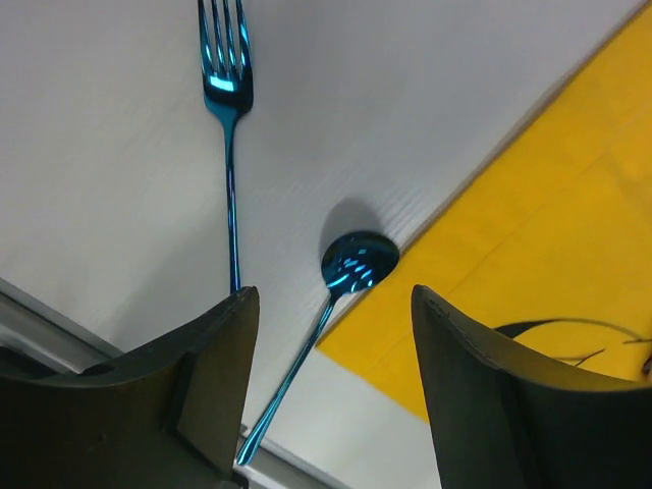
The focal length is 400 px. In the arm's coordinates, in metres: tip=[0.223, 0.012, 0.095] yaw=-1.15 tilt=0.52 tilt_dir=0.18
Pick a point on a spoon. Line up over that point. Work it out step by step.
Spoon: at (361, 257)
Where the gripper would land: (315, 229)
Offset right in the image ≈ 0.023 m
Offset up in the image ≈ -0.012 m
Image right, in the arm's axes = (cos(yaw), sin(yaw)) = (cos(-1.15), sin(-1.15)) = (0.408, -0.913)
Image up, in the arm's axes = (-sin(yaw), cos(yaw)) = (0.913, 0.408)
Move = offset right · image right + offset up · image up = 0.023 · (0.408, -0.913) + (-0.012) · (0.913, 0.408) = (-0.002, -0.026) m
New position = tip + move = (0.223, 0.012) + (-0.002, -0.026) = (0.221, -0.014) m
Length of the move = √((-0.002)² + (-0.026)²) = 0.026 m
Lined up already (within 0.02 m)? 0.026 ≥ 0.02, so no
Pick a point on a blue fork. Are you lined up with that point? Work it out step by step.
Blue fork: at (227, 78)
Where the gripper would land: (315, 229)
Offset right in the image ≈ -0.041 m
Offset up in the image ≈ 0.078 m
Image right, in the arm's axes = (cos(yaw), sin(yaw)) = (cos(-1.15), sin(-1.15)) = (0.408, -0.913)
Image up, in the arm's axes = (-sin(yaw), cos(yaw)) = (0.913, 0.408)
Move = offset right · image right + offset up · image up = -0.041 · (0.408, -0.913) + 0.078 · (0.913, 0.408) = (0.054, 0.069) m
New position = tip + move = (0.223, 0.012) + (0.054, 0.069) = (0.277, 0.081) m
Length of the move = √(0.054² + 0.069²) = 0.088 m
Lined up (within 0.02 m)? 0.088 ≥ 0.02, so no
